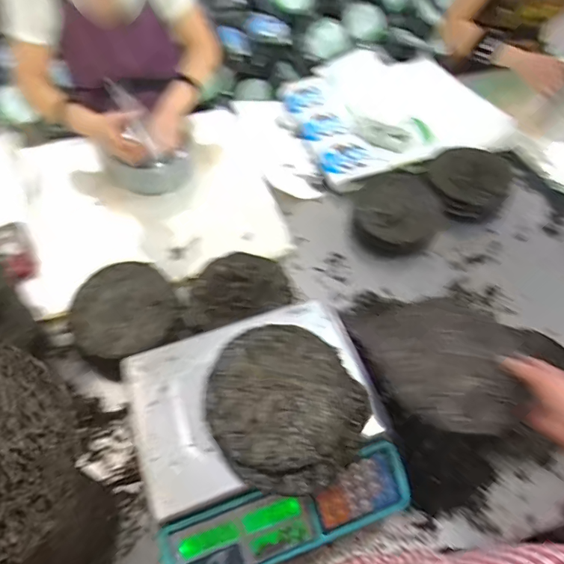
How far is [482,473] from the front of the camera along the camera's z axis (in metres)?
0.686

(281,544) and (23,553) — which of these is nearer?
(23,553)

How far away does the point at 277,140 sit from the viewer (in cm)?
116.0

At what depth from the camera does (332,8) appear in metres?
1.990

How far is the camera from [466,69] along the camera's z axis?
1430mm

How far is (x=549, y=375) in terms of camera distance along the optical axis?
1.736 feet

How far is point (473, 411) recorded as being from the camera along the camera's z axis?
52.5cm

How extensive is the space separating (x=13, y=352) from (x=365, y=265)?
680 mm

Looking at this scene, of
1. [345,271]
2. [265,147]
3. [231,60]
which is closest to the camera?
[345,271]

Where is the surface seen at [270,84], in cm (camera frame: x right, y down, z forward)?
(-4.9, -83.7, 180.5)

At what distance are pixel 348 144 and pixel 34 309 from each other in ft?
2.711

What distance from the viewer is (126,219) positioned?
1118 mm

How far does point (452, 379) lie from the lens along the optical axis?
0.548m

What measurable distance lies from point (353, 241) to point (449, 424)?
1.661 ft

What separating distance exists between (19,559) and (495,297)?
86.1cm

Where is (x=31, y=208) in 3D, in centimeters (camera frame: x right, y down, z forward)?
(-60.8, -17.9, 103.7)

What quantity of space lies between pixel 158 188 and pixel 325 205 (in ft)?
1.382

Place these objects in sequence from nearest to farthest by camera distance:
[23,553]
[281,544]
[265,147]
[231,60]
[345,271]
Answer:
[23,553] → [281,544] → [345,271] → [265,147] → [231,60]

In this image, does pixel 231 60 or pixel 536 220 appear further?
pixel 231 60

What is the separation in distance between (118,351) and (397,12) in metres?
1.882

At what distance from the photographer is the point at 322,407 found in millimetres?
560

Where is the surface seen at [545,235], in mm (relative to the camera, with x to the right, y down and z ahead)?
(591, -103, 956)

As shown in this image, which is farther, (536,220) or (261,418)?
(536,220)
